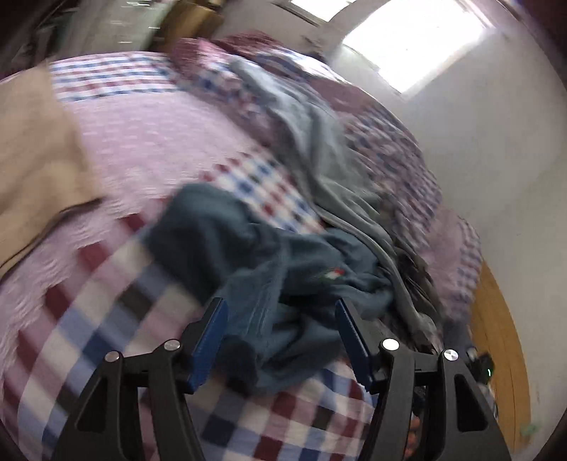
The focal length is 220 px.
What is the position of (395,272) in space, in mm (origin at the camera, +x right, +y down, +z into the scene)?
(217, 50, 363)

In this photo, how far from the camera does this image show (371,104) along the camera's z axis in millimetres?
668

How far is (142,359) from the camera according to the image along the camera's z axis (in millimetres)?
62

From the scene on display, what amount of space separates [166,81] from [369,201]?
2.060ft

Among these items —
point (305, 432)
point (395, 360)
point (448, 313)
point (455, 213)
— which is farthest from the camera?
point (455, 213)

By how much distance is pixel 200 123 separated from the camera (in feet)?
1.164

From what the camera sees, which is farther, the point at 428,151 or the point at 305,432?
the point at 428,151

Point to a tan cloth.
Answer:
(31,149)

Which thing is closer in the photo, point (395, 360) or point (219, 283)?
point (395, 360)

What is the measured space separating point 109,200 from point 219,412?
194mm

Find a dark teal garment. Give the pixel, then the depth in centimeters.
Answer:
(248, 255), 17.0 centimeters

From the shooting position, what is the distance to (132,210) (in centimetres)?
15.9

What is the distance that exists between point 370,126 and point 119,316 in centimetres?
83.9

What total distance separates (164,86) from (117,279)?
47.8 cm

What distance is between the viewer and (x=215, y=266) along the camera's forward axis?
0.514 feet

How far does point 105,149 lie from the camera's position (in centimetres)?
16.5

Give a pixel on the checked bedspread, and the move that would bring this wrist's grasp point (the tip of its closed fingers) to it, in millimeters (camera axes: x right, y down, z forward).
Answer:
(106,318), offset (-117, 15, -23)

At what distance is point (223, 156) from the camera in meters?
0.343

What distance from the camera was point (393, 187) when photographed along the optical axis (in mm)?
691

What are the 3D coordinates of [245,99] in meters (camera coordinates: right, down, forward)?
(-0.084, -0.362, 0.446)
